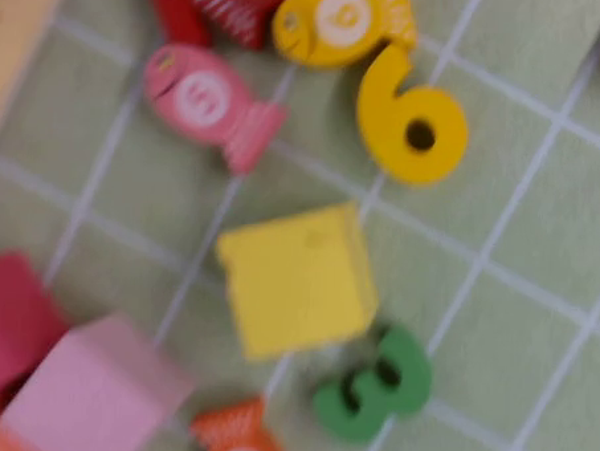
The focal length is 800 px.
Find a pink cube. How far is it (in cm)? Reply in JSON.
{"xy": [92, 403], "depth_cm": 22.7}
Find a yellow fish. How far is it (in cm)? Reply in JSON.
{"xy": [343, 20], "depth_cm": 22.9}
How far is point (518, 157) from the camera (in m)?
0.244
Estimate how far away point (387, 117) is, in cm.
23.3
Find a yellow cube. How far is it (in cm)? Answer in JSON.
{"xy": [300, 277], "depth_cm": 21.8}
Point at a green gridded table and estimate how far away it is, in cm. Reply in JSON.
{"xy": [567, 390], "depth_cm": 25.3}
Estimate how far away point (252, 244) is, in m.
0.218
